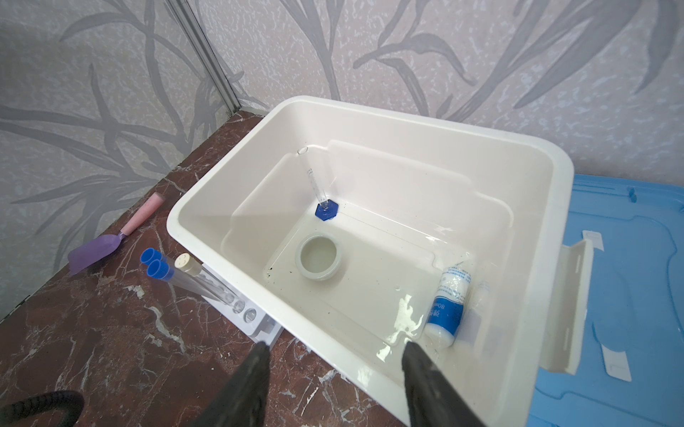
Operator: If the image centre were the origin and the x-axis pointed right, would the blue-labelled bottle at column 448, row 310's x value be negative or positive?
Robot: positive
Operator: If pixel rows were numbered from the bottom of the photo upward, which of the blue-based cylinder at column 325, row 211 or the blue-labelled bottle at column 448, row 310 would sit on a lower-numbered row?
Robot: the blue-labelled bottle
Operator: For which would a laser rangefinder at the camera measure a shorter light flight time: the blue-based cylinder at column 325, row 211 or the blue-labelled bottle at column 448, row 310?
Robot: the blue-labelled bottle
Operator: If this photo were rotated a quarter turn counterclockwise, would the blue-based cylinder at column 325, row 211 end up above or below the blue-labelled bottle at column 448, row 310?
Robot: below
